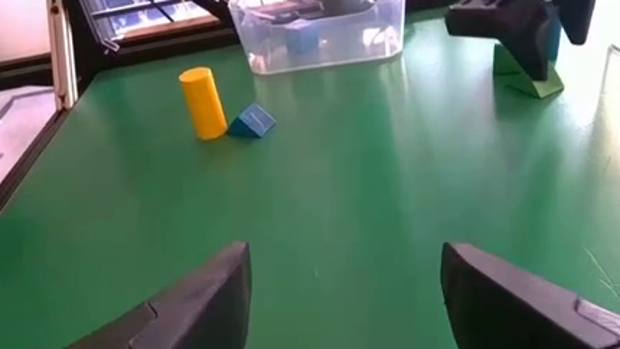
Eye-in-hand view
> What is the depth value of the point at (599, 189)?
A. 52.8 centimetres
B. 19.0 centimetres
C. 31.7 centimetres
C. 31.7 centimetres
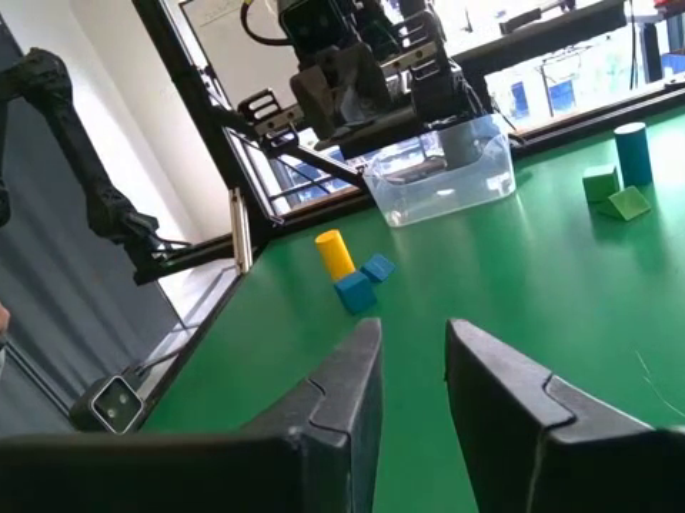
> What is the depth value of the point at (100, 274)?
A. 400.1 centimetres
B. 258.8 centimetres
B. 258.8 centimetres
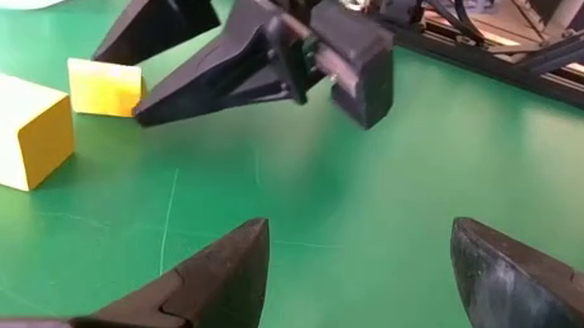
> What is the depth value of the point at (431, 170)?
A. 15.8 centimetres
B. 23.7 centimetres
B. 23.7 centimetres
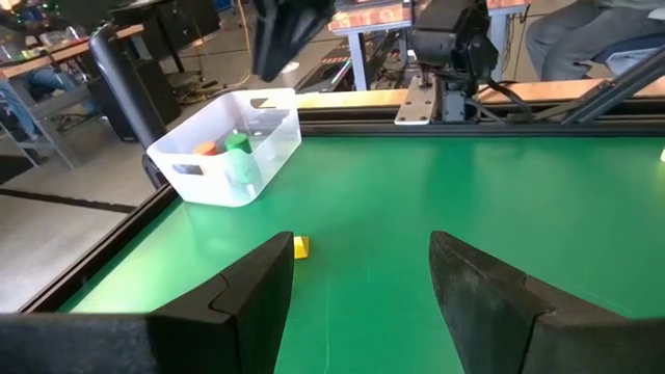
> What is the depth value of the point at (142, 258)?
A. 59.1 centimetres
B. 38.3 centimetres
B. 38.3 centimetres
